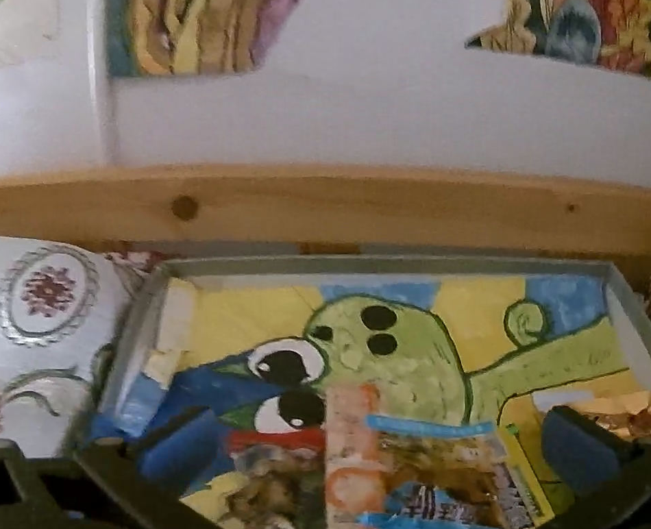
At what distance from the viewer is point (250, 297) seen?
366 millimetres

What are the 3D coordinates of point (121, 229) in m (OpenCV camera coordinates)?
(-0.155, -0.027, 0.364)

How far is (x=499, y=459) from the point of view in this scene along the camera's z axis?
0.241m

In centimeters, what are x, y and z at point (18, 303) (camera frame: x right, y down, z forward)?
(-19.8, 2.2, 28.3)

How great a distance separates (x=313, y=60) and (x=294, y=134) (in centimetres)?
6.2

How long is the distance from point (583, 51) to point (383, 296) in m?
0.260

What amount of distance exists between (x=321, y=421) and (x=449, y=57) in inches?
11.12

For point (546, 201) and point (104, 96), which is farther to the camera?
point (104, 96)

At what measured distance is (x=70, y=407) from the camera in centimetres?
26.8

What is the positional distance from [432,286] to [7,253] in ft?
1.002

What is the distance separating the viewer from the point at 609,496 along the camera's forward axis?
67 millimetres

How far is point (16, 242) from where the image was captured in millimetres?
312

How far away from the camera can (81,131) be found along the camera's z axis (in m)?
0.397

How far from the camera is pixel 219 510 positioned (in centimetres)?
25.0

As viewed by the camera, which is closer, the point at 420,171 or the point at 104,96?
the point at 420,171

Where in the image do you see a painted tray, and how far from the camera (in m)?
[644,323], 0.303 m

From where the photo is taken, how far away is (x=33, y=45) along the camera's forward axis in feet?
1.190

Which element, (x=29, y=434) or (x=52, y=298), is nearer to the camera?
(x=29, y=434)
